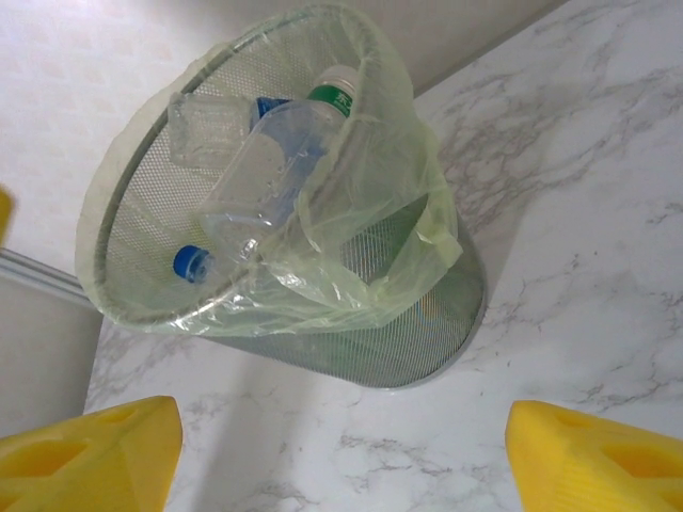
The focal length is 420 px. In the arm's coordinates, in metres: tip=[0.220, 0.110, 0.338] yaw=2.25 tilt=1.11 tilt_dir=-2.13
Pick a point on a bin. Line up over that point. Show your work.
Bin: at (351, 341)
Going straight down, the gripper lands at: (583, 499)
Offset right in the image ~ -0.104 m
Offset up in the image ~ 0.097 m
Image right, in the arm's axes = (cos(yaw), sin(yaw)) = (cos(2.25), sin(2.25)) = (-0.628, 0.778)
Image up, in the arm's axes = (-sin(yaw), cos(yaw)) = (-0.778, -0.628)
Move = offset right * image right + offset up * image up = -0.104 * (-0.628, 0.778) + 0.097 * (-0.778, -0.628) = (-0.010, -0.142) m
Target = tip + move = (0.220, 0.110) + (-0.010, -0.142) = (0.210, -0.032) m
Distance to move = sqrt((-0.010)**2 + (-0.142)**2) = 0.142 m
Lined up already (within 0.02 m)? 0.142 >= 0.02, so no
